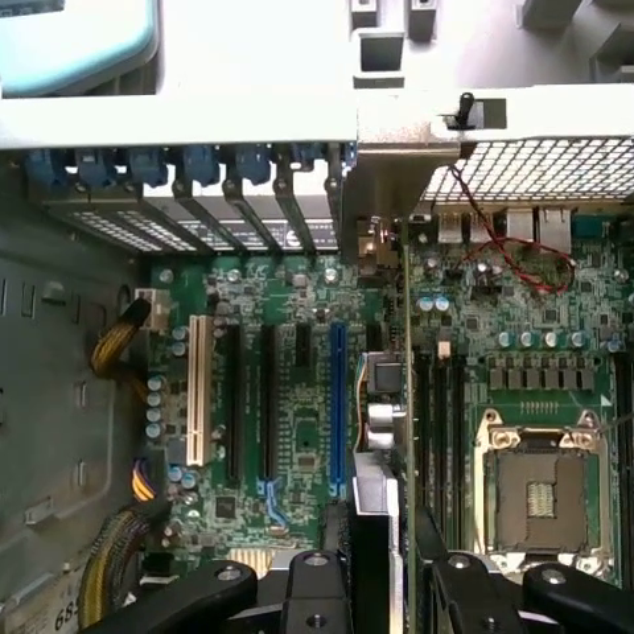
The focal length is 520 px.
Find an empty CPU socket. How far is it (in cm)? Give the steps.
Pixel: (546, 497)
Endpoints: (477, 493), (608, 493)
Size in the image = 608 - 477 = 131 px
Real size: about 7.4 cm
Distance from the camera = focal length * real size / size in the image = 520 * 7.4 / 131 = 29.4 cm
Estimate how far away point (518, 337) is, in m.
0.303
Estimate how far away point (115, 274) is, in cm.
29.1
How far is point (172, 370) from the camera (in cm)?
31.0
